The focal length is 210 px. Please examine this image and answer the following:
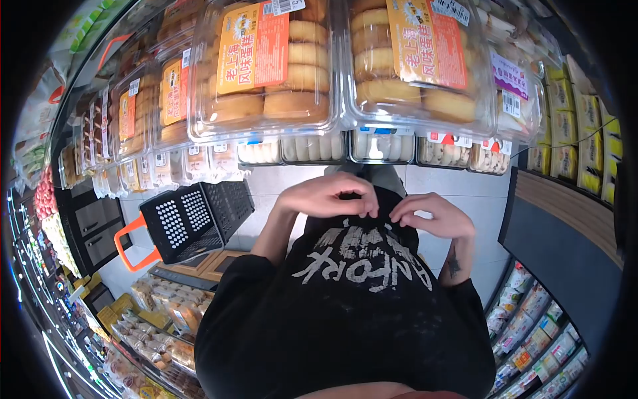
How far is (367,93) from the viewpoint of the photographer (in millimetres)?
144

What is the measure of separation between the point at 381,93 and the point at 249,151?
0.479m

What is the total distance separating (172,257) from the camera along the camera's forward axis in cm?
91.2

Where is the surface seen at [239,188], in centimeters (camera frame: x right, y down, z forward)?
(-48.2, -12.0, 117.7)

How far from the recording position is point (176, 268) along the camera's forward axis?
1.098 meters

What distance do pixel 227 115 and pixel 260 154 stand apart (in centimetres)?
39.5

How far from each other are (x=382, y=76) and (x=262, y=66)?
0.102 m

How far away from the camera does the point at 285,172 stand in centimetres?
121.9

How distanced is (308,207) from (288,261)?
0.096 m

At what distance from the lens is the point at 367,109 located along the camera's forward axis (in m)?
0.147

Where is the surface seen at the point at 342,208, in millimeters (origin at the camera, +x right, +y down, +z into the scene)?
(31, 0, 257)

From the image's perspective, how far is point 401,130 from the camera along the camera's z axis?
1.286 feet

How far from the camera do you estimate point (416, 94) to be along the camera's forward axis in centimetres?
13.7

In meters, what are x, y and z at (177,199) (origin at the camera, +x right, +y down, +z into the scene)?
(-0.869, -0.054, 1.043)

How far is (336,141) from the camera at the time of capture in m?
0.432

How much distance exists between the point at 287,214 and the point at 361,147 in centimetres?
23.7

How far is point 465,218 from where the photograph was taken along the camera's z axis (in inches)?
10.57
